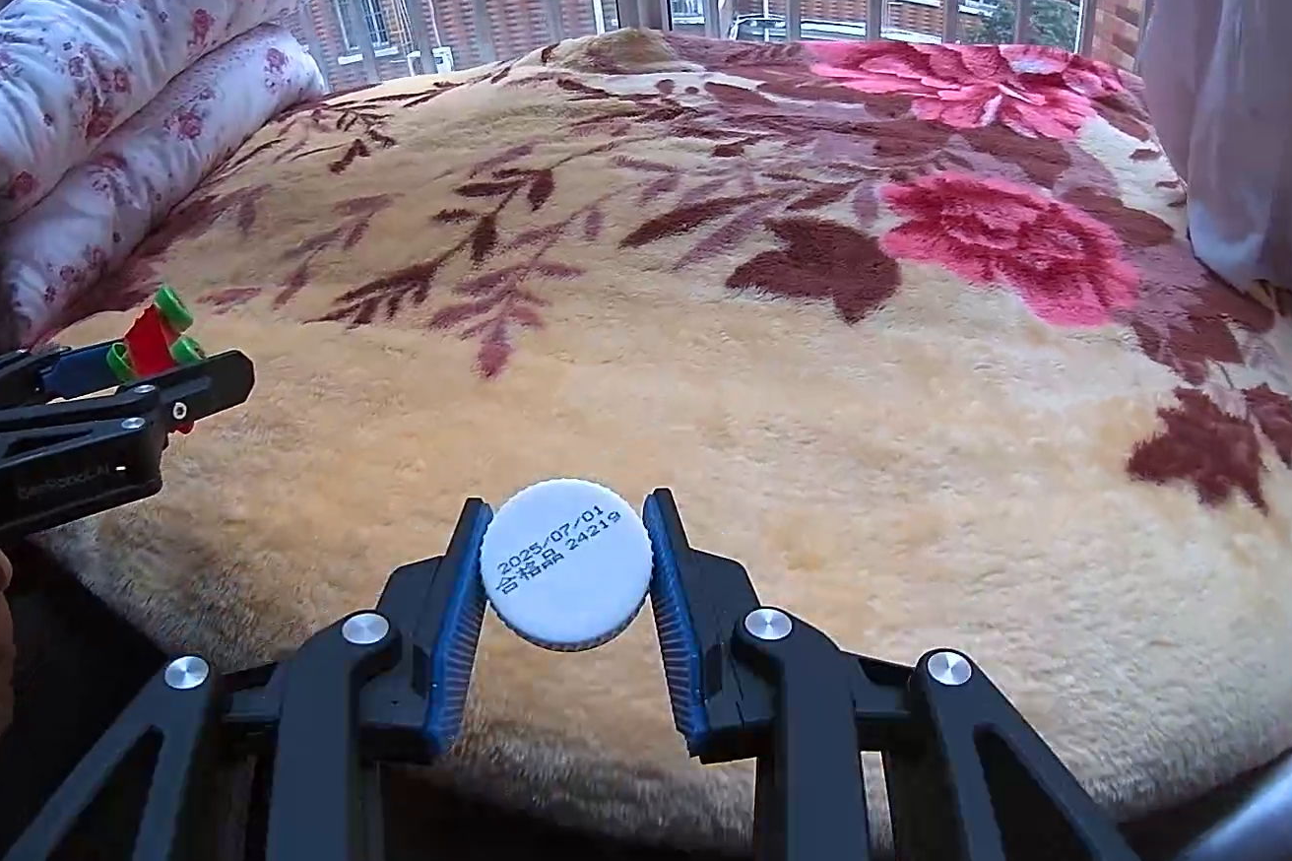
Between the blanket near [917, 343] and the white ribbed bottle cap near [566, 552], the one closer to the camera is the white ribbed bottle cap.
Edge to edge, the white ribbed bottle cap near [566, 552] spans 1 in.
